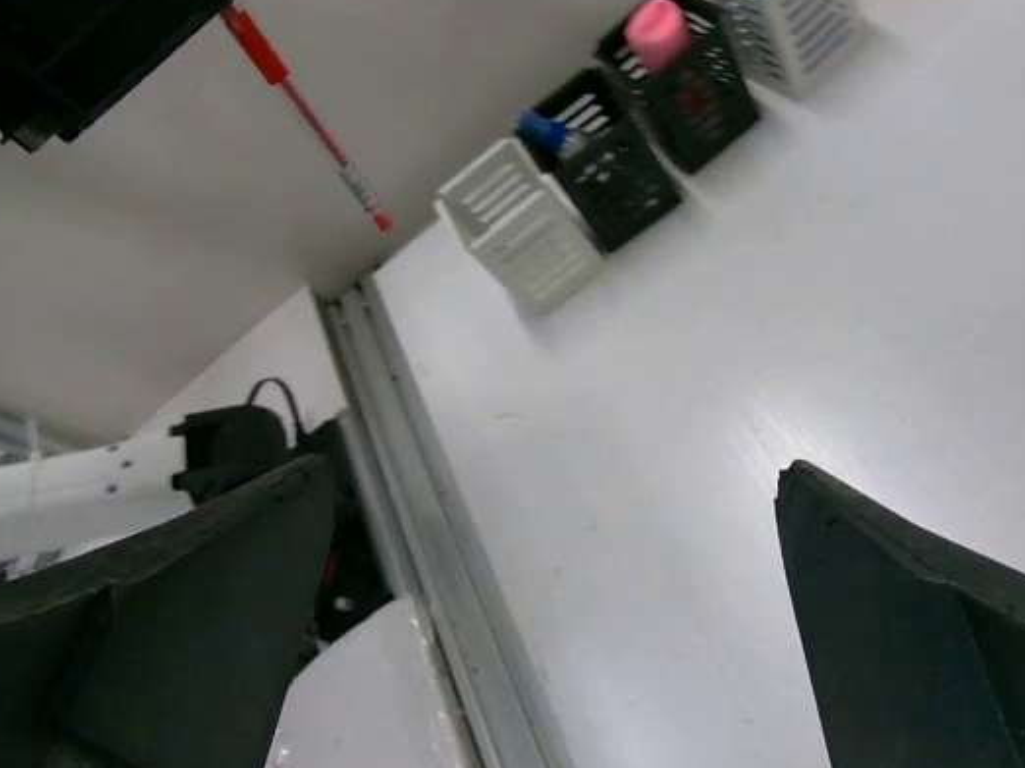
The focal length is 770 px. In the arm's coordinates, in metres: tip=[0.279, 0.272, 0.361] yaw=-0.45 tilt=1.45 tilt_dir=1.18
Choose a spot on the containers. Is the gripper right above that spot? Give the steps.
Containers: pixel (521, 230)
Going straight down, the gripper lands at: (867, 721)
Offset right in the image: about -0.172 m
Offset up in the image: about 0.339 m
Image right, in the arm's axes = (cos(yaw), sin(yaw)) = (cos(-0.45), sin(-0.45)) = (0.900, -0.435)
Image up, in the arm's axes = (-sin(yaw), cos(yaw)) = (0.435, 0.900)
Move = offset right * image right + offset up * image up = -0.172 * (0.900, -0.435) + 0.339 * (0.435, 0.900) = (-0.007, 0.380) m
Target = tip + move = (0.279, 0.272) + (-0.007, 0.380) = (0.272, 0.652) m
Distance to move = sqrt((-0.007)^2 + 0.380^2) = 0.380 m
Lined up (within 0.02 m)? 0.380 >= 0.02, so no
